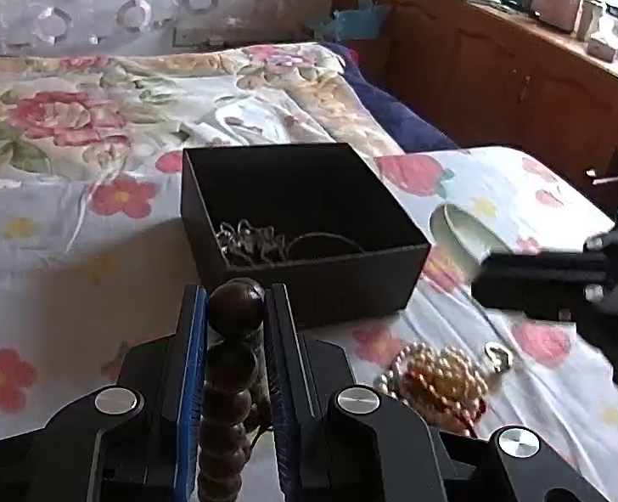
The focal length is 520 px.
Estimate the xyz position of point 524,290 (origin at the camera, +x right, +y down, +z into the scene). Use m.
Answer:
(0.081, 0.017, 0.185)

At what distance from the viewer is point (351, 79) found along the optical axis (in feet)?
4.522

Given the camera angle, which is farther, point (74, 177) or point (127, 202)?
point (74, 177)

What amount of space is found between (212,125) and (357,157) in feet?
2.459

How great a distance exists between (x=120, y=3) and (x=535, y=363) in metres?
2.022

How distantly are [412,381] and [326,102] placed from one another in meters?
1.056

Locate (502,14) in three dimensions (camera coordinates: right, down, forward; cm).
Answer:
(67.9, -75.9, 154.8)

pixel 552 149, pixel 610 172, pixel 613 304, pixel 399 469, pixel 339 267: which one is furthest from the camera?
pixel 552 149

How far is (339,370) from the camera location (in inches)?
3.81

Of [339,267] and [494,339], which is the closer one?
[339,267]

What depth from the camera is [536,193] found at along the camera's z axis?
51.2 cm

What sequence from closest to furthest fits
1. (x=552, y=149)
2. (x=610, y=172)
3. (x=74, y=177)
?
(x=74, y=177) < (x=610, y=172) < (x=552, y=149)

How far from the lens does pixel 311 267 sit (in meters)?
0.280

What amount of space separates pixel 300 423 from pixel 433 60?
1.932m

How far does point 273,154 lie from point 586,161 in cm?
132.0

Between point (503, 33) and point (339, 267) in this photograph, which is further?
point (503, 33)

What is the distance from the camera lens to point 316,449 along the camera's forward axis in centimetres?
8.0

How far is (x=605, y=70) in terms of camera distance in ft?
4.067

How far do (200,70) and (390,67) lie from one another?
0.982m

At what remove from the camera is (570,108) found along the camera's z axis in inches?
54.25

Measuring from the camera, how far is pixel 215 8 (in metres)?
1.990

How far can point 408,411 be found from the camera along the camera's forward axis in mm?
84

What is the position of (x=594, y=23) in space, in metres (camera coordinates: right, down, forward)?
(0.975, -0.694, 1.425)
